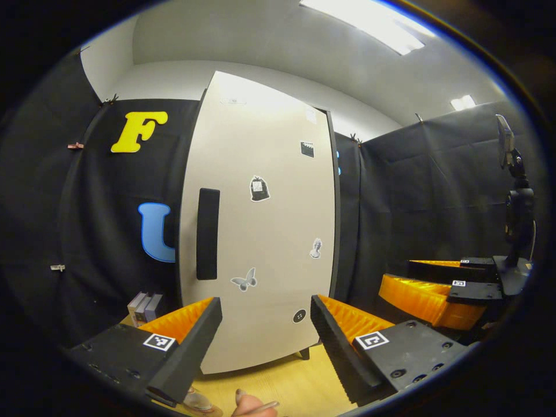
Query: Report the point-to-point distance between the spot at pixel <162, 255> and the spot at pixel <357, 290>. Use m. Digits only.
Result: 1.225
Query: Does the camera see the spot at pixel <357, 290> from a shorter distance than the spot at pixel <178, 146>? (Y/N)
Result: N
Query: What distance separates the spot at pixel <178, 146> from the spot at pixel <375, 168> in m? Digits only.
Result: 1.248
Query: Camera-to-spot at pixel <410, 181> range in m? Digits only.
Result: 0.912
Query: What's the camera's distance to the spot at pixel <375, 168> in m? Digits only.
Result: 1.158
Query: Estimate how far from the lens the spot at pixel <136, 167> is. Use m. Digits only.
Result: 0.683
